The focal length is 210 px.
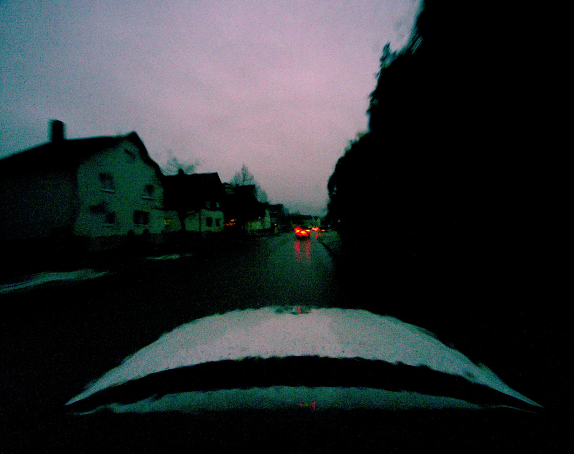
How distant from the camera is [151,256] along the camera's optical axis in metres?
12.1

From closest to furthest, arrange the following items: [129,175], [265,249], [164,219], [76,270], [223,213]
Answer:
[76,270]
[265,249]
[129,175]
[164,219]
[223,213]

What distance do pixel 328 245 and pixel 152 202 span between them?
1815 centimetres

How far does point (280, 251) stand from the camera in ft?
42.3

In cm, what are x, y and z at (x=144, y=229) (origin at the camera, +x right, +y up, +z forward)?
(-1326, -33, 1949)

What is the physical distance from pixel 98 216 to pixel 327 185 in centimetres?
1805

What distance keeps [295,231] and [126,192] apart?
1725cm

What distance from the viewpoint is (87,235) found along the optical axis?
15233 millimetres

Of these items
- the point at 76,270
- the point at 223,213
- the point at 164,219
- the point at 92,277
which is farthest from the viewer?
the point at 223,213

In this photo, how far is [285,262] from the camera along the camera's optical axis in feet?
29.5

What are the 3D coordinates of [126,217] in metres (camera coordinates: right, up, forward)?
(-14.16, 0.73, 18.43)

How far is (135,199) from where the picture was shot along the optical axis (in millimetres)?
19428

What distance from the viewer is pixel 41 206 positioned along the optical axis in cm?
1518

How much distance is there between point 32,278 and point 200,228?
84.4 ft

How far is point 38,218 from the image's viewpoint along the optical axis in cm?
1514

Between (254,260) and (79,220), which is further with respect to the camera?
(79,220)

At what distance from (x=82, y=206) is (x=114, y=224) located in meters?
2.73

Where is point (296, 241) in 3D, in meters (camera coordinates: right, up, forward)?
(0.70, -1.93, 26.52)

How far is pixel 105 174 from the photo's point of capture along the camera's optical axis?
16.9 metres

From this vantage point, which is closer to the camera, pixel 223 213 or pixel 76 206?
pixel 76 206

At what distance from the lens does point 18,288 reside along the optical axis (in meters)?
5.02

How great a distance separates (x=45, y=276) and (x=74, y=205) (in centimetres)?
1194

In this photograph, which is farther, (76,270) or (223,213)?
(223,213)
